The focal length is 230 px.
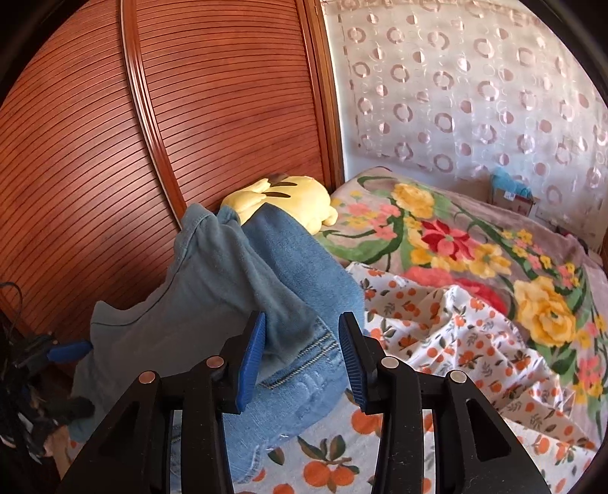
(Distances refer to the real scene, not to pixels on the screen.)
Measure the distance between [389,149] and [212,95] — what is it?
1543mm

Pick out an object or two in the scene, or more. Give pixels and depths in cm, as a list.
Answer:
- floral blanket [456,236]: 70.6 cm
- jeans [228,285]: 16.3 cm

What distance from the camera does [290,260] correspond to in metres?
0.175

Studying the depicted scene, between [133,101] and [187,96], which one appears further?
[187,96]

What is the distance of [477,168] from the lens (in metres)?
1.238

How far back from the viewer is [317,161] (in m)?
1.011

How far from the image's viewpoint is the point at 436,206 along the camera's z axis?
33.09 inches

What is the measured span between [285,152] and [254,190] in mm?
286

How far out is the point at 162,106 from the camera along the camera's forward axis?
462mm

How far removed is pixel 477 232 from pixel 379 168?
64.7 centimetres

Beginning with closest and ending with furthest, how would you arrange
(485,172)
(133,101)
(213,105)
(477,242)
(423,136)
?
1. (133,101)
2. (213,105)
3. (477,242)
4. (485,172)
5. (423,136)

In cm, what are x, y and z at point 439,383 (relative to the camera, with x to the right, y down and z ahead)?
(5.1, 4.5, 6.8)

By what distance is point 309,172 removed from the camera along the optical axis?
0.999 m

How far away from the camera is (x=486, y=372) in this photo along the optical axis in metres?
0.329

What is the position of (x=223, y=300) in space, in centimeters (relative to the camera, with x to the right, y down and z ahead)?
(-5.5, 2.8, 15.9)

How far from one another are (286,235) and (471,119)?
5.629ft

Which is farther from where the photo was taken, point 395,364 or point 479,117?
point 479,117

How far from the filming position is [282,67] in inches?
26.47
